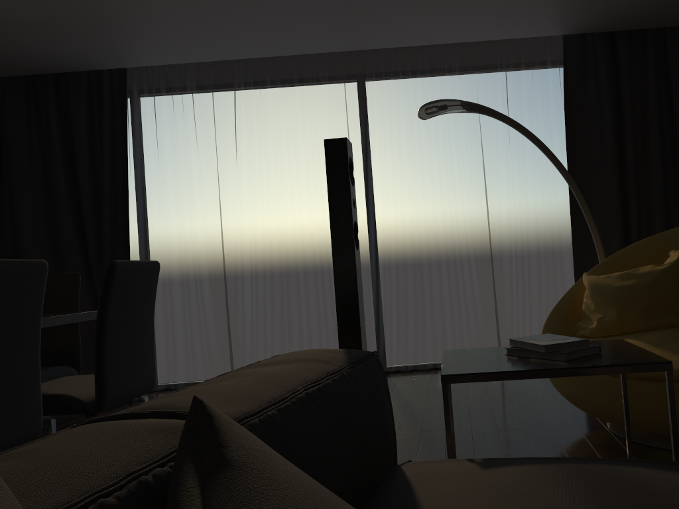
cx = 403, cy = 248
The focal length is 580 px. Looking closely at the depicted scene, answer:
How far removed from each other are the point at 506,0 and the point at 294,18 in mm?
1354

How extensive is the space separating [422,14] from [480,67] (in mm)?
1156

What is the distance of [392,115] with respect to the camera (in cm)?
486

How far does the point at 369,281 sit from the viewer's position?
4812 millimetres

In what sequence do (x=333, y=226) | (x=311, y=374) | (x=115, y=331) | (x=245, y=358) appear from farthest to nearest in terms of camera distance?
(x=245, y=358), (x=115, y=331), (x=333, y=226), (x=311, y=374)

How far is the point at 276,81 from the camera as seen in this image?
482cm

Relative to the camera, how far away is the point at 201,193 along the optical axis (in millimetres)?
4823

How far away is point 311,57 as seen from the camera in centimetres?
485

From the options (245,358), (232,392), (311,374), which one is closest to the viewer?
(232,392)

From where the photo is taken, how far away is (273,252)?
4.76 m

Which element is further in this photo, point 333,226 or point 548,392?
point 548,392

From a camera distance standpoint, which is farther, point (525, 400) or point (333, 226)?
point (525, 400)

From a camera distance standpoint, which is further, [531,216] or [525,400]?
[531,216]

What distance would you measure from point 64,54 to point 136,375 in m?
2.81

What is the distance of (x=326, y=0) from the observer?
352cm

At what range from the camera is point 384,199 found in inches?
190

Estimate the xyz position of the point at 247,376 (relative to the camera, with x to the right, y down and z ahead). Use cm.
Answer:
(-29, 24, 109)

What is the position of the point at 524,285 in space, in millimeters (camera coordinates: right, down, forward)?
(988, 306, 4784)

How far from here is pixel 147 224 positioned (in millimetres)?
4796

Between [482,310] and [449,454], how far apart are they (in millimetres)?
3295

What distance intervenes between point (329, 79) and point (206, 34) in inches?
47.0

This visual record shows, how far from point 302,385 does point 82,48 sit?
387 centimetres

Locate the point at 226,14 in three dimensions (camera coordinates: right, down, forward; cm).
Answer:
(-110, -145, 362)
